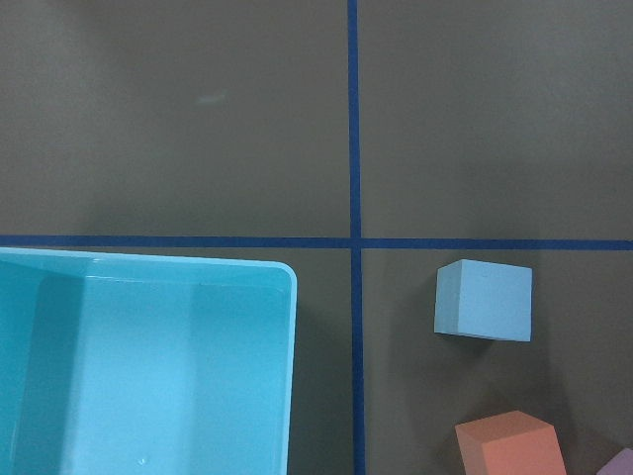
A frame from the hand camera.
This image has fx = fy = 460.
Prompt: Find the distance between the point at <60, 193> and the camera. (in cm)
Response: 43.0 cm

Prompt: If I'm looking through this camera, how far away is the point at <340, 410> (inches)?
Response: 16.2 in

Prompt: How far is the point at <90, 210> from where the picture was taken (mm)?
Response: 429 mm

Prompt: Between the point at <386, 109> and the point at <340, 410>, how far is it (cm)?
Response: 29.1 cm

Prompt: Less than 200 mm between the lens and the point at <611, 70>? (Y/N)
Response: N

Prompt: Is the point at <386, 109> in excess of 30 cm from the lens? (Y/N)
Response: Y

